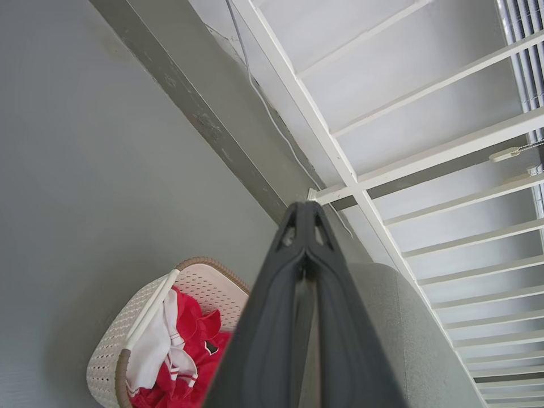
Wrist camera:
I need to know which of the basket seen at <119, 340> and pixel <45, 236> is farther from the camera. pixel <45, 236>
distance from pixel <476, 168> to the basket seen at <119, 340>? around 115.3 cm
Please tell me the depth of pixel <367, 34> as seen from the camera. around 59.3 cm
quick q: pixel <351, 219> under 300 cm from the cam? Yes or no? yes
